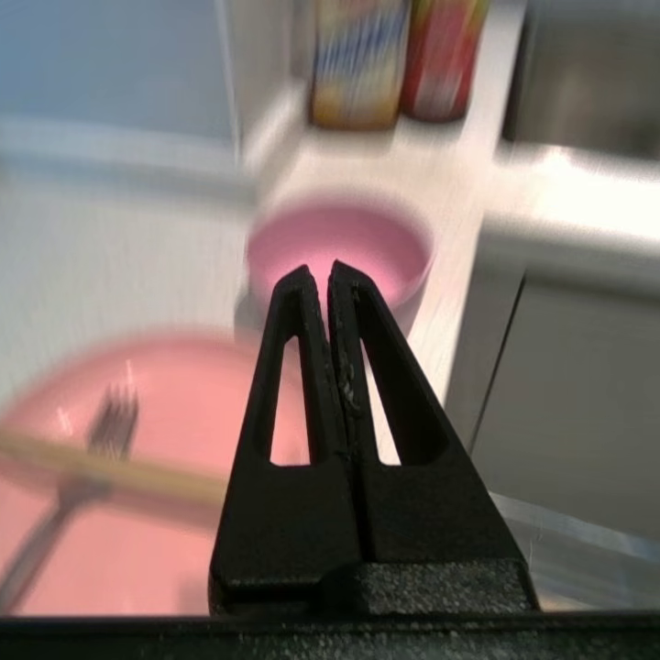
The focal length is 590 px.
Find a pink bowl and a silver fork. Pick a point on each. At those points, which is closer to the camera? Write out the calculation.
Pink bowl: pixel (357, 230), depth ≈ 45.5 cm
Silver fork: pixel (112, 427), depth ≈ 36.0 cm
Comparison: 36.0 < 45.5
Closer to the camera: silver fork
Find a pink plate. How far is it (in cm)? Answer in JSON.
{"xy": [128, 560], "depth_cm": 30.4}
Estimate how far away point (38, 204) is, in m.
0.547
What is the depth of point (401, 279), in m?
0.439
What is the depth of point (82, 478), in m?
0.339
